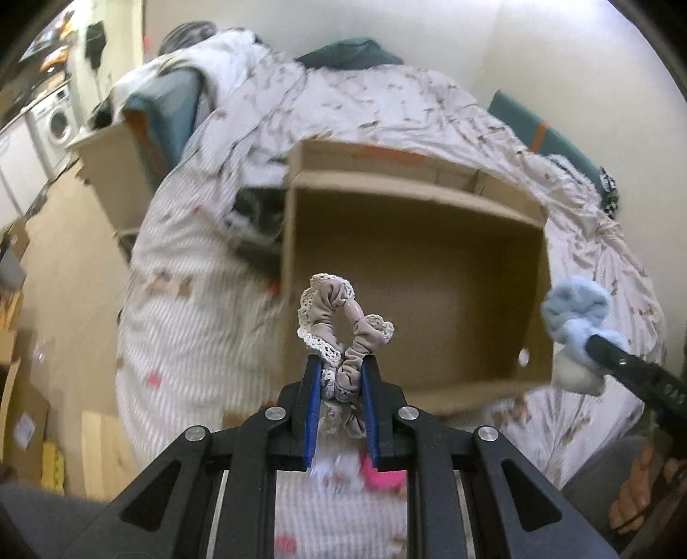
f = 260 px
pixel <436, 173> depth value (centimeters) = 36.6
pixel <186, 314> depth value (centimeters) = 28.3
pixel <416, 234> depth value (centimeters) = 29.3
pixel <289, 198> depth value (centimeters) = 19.8
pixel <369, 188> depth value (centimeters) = 20.8
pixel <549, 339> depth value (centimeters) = 22.3
